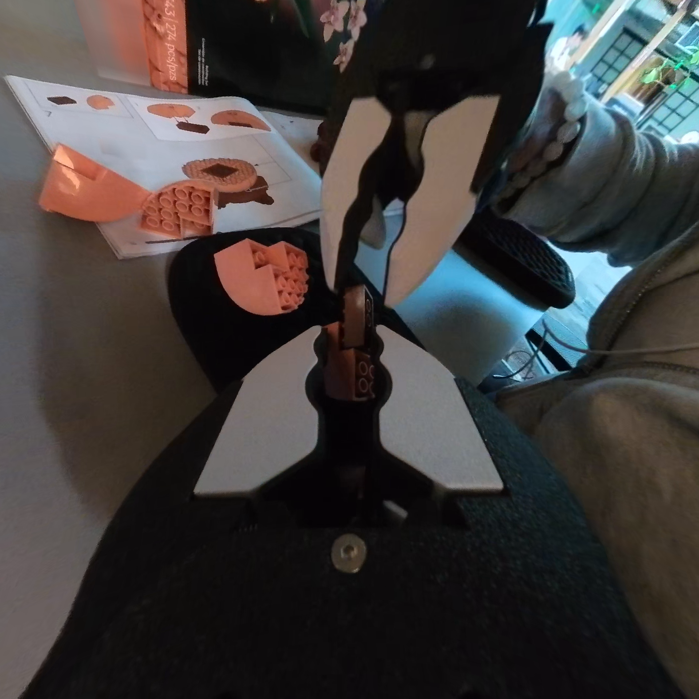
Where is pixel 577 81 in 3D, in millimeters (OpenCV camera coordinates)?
(117, -138, 151)

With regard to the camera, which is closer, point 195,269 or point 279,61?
point 195,269

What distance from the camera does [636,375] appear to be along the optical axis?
0.556ft

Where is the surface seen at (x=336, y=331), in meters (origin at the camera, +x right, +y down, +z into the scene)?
(-0.006, -0.009, 0.137)

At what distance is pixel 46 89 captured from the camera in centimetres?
21.0

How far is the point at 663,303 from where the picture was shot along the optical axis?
0.178 metres

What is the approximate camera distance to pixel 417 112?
0.478ft

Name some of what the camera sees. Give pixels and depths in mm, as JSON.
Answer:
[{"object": "open booklet", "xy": [158, 125], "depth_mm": 241}, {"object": "box", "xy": [212, 45], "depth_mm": 266}, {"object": "worktop", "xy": [56, 340], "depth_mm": 131}, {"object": "salmon quarter-round assembly", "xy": [261, 280], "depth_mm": 142}, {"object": "black mat", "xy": [196, 302], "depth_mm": 156}]

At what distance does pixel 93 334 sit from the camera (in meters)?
0.139

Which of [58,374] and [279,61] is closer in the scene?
[58,374]

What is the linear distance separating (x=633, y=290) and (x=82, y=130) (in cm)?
39.4

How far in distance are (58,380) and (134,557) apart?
0.369ft

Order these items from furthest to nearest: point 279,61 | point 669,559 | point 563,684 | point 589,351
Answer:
point 279,61, point 589,351, point 669,559, point 563,684

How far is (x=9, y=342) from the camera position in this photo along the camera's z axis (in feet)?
0.407

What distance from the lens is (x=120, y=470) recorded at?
116 millimetres

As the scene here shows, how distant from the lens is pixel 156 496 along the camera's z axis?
6.3 centimetres

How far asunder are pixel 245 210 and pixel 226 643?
0.246m

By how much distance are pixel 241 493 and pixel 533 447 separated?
69 millimetres
